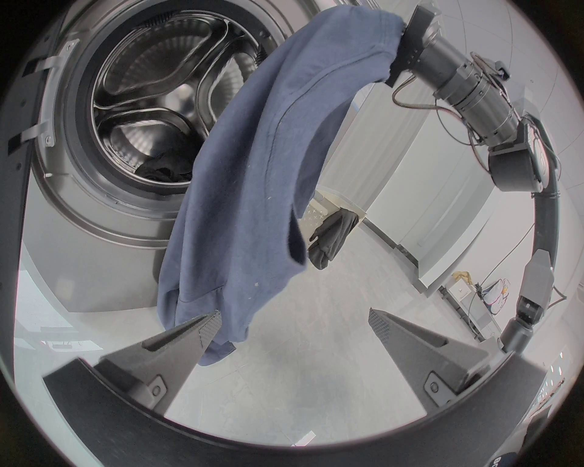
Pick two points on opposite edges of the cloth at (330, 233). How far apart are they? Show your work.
True size ≈ 25.2 cm
Opposite edges: (312, 262), (347, 209)
Size in the image = √((347 − 312)² + (262 − 209)²) = 64 px
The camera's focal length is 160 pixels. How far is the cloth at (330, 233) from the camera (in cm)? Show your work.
Depth = focal length × true size ÷ size in the image = 160 × 25.2 ÷ 64 = 63.0 cm
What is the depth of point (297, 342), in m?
0.445
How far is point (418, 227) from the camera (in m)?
1.863
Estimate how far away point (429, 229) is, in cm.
175.6
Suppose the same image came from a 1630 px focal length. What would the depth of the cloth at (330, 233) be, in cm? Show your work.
Depth = focal length × true size ÷ size in the image = 1630 × 25.2 ÷ 64 = 641.8 cm
